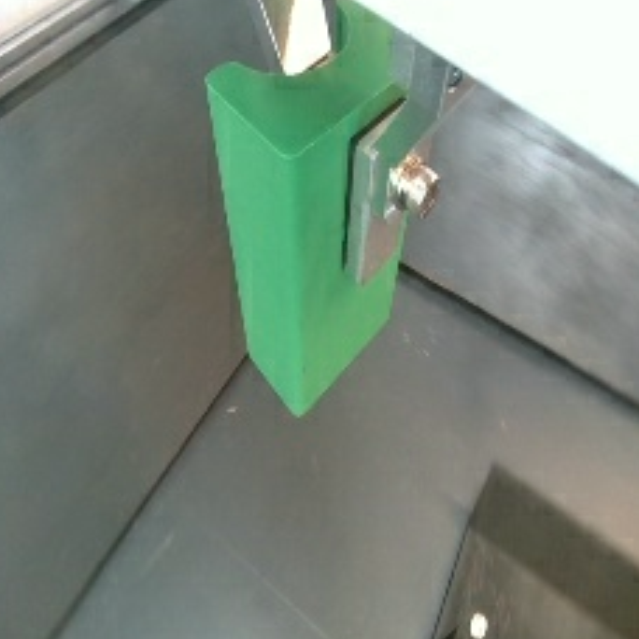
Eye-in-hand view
**Question:** Depth to pixel x=497, y=320, please. I need it in mm.
**Answer:** about 405 mm

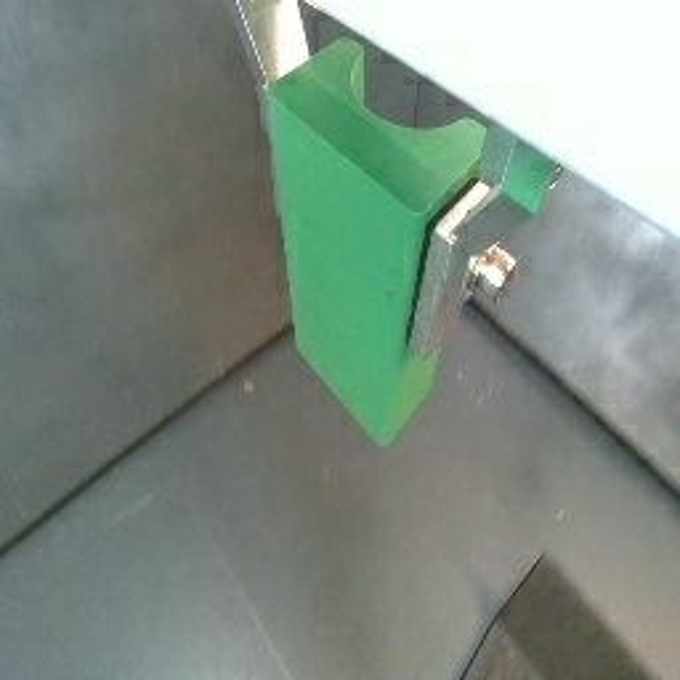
**Question:** Depth to pixel x=338, y=370, please. I need it in mm.
**Answer:** about 192 mm

